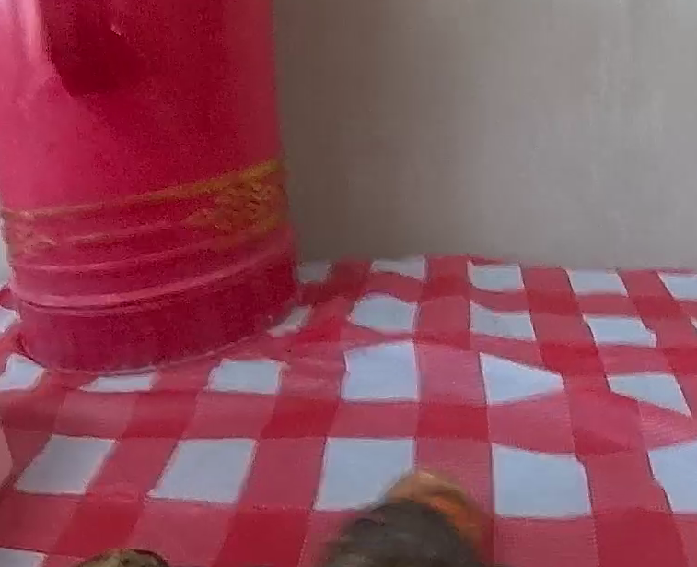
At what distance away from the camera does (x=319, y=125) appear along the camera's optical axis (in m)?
0.394

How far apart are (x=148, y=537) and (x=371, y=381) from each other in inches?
4.21

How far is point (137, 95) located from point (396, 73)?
0.560 feet

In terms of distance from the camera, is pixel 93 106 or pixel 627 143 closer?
pixel 93 106

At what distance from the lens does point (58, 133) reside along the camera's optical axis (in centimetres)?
25.5

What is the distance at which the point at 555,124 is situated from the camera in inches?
14.76

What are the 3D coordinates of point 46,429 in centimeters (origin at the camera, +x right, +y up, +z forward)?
(-12.0, -5.3, 24.9)

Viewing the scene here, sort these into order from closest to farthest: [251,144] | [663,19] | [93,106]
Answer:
[93,106] → [251,144] → [663,19]

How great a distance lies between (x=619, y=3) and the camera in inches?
13.58

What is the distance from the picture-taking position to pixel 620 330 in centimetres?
29.6

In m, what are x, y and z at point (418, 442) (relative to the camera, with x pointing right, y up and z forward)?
(0.023, -0.053, 0.225)

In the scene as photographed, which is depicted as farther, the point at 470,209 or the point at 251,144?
the point at 470,209

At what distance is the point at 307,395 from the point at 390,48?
214 mm

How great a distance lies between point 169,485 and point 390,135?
0.812 ft

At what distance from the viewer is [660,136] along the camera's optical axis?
0.367 m

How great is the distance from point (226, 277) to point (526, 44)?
8.31 inches

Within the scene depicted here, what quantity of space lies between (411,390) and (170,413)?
9.2 cm

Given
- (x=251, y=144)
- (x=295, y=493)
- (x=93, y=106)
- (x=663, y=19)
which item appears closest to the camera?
(x=295, y=493)

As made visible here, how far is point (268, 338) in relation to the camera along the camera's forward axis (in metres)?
0.303

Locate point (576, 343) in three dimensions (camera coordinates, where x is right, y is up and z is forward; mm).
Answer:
(98, -24, 285)

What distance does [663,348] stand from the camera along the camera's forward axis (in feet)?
0.914

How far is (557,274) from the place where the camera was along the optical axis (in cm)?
36.5

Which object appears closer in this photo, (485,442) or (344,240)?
(485,442)
